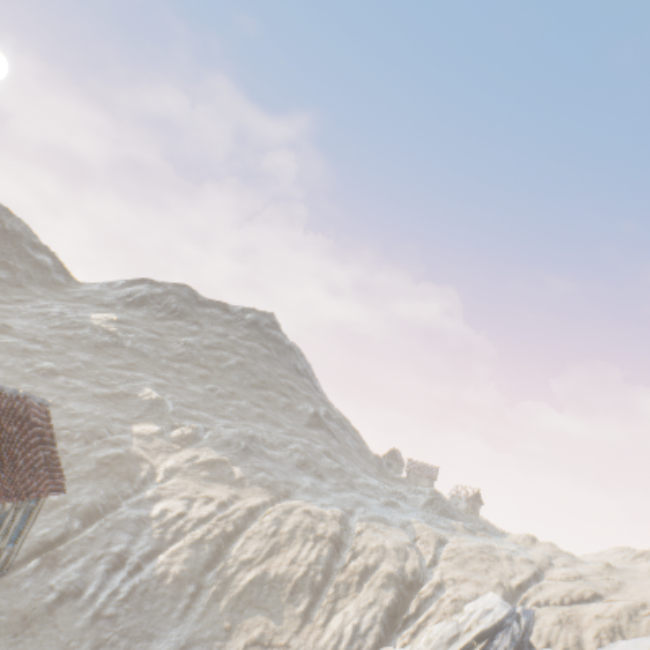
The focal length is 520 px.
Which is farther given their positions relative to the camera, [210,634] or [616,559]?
[616,559]

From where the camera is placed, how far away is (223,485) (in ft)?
206

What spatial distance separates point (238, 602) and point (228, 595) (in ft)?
3.04

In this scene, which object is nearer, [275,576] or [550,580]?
[275,576]

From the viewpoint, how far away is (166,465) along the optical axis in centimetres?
6267

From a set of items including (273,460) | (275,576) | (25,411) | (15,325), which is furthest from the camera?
(15,325)

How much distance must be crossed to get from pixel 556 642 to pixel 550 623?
7.98 ft

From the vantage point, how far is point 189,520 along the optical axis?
2067 inches

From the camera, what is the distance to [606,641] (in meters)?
40.1

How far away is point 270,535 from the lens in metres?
53.0

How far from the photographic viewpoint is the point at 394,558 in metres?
53.1

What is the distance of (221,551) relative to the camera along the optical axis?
1968 inches

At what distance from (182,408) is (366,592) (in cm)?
4316

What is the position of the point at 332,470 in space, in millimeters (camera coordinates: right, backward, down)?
(1971, -83832, 21721)

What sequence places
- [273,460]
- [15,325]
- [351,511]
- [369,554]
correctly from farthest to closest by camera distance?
[15,325] → [273,460] → [351,511] → [369,554]

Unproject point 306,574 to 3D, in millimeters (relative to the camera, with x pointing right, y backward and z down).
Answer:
(-1033, -48228, 20929)

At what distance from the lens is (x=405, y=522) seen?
67171 millimetres

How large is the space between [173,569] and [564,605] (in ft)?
110

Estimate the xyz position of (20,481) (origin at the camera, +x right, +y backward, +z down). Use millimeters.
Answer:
(-9969, -19760, 5049)

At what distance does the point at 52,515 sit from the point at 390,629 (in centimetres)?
2828

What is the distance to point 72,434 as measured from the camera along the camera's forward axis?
60833mm

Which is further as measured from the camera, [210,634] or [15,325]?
[15,325]

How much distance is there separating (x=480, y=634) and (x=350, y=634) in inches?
482
